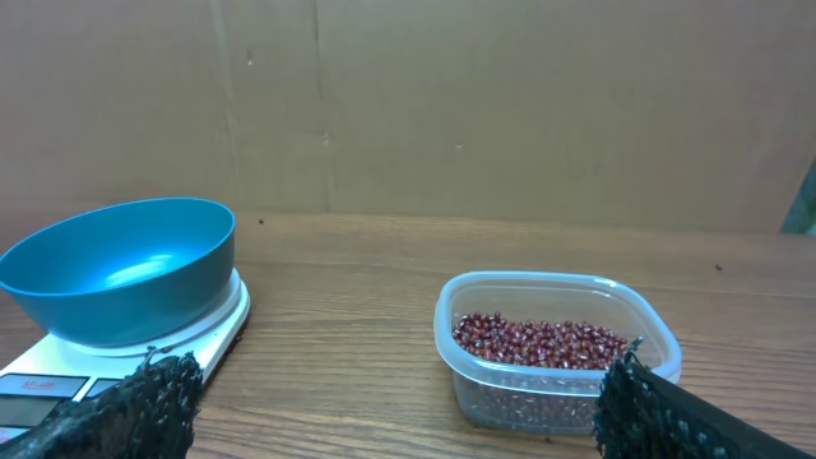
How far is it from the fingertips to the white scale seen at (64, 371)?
Approximately 34.6cm.
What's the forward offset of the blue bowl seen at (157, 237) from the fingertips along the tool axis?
Approximately 29.8cm.
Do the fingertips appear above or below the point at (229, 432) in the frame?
Above.
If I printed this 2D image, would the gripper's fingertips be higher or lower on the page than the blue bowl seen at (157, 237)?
Lower.
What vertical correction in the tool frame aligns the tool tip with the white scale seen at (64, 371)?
Down 15.8cm.
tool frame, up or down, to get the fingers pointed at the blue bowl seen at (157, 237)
Down.
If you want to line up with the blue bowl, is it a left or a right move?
Left.
